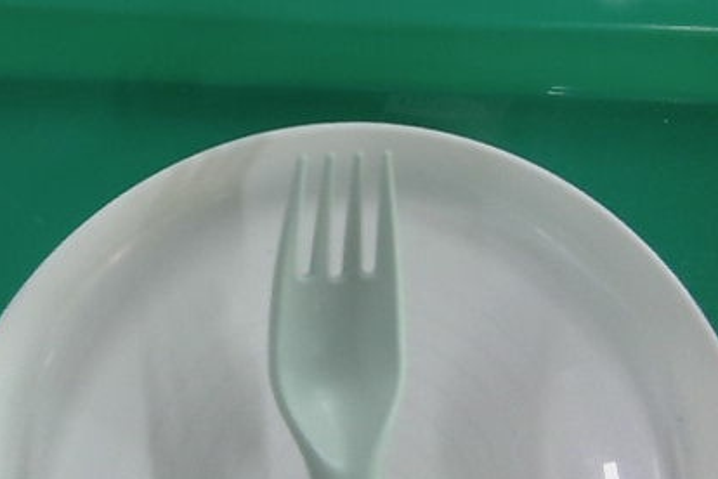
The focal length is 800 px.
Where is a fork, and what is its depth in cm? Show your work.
Location: (335, 353)
Edge pixels: (269, 350), (400, 346)
Apparent size = √((400 - 269)² + (350 - 346)²) = 131 px
Real size ≈ 2.9 cm
Distance = focal length · real size / apparent size = 800 · 2.9 / 131 = 17.7 cm
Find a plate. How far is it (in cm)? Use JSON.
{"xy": [78, 403], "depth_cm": 18.4}
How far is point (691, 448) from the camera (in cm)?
18.4
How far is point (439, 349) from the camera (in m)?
0.193
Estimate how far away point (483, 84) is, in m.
0.201
